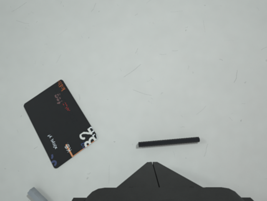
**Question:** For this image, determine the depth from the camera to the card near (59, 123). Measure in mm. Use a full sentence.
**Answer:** The camera depth at the card near (59, 123) is 187 millimeters.

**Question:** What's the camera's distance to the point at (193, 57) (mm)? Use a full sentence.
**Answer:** The point at (193, 57) is at a depth of 193 millimeters.

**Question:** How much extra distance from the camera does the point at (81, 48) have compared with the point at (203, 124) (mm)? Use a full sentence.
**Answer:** From the camera, the point at (81, 48) is more distant than the point at (203, 124) by 42 millimeters.

